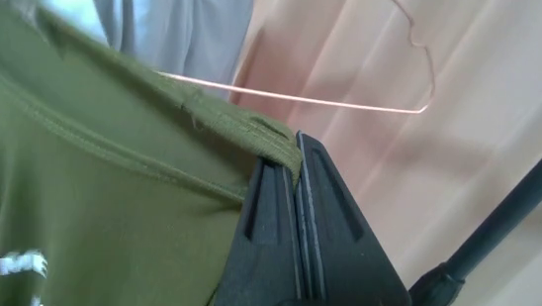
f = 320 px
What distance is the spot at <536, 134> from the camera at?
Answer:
42.1 centimetres
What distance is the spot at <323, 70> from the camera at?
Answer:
49.5 centimetres
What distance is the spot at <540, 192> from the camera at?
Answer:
24.7 centimetres
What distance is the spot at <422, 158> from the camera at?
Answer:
47.9 centimetres
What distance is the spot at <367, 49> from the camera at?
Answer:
46.2 centimetres
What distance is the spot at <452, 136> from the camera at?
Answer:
45.5 centimetres
